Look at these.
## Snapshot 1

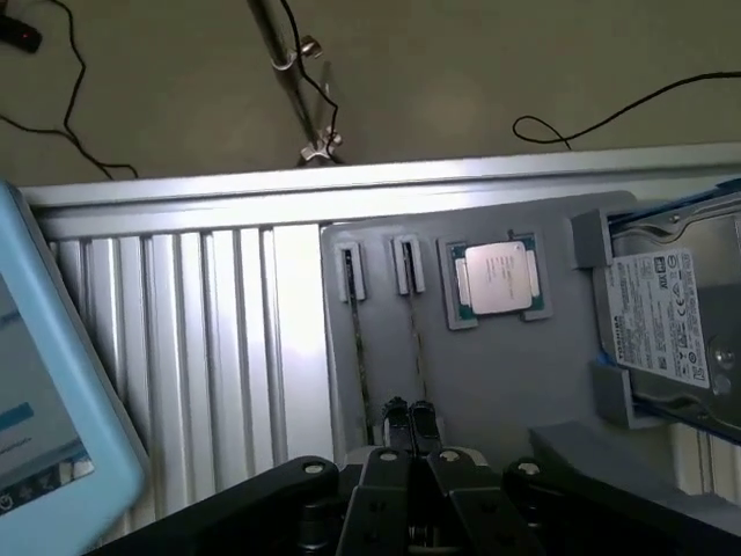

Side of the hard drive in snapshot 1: right.
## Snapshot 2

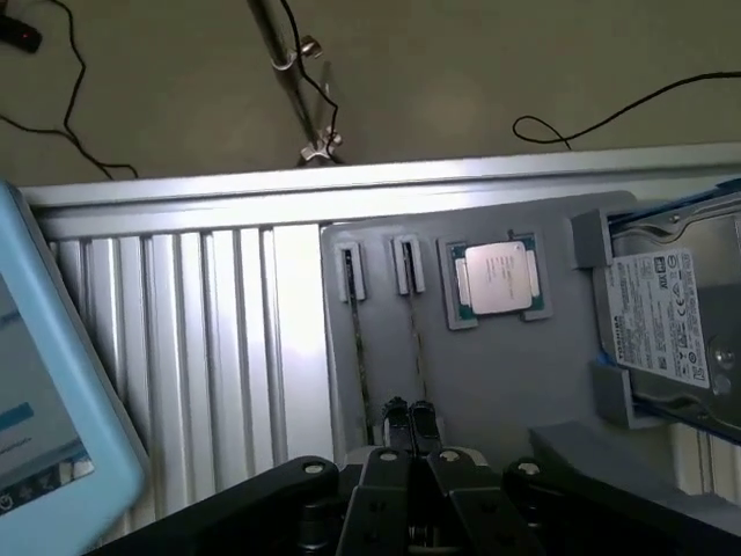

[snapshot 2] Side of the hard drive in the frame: right.
